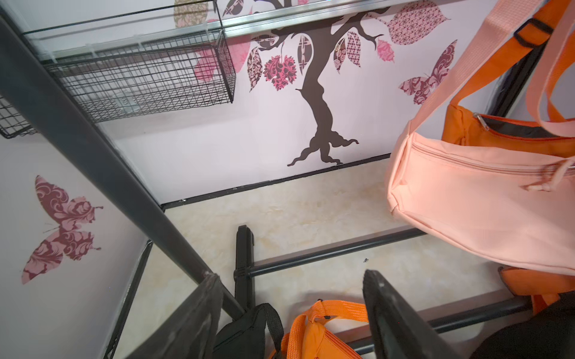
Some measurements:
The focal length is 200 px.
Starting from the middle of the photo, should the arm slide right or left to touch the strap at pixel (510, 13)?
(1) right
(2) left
1
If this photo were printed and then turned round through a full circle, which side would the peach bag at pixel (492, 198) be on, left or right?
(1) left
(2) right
2
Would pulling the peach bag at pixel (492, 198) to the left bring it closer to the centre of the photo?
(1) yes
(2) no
1
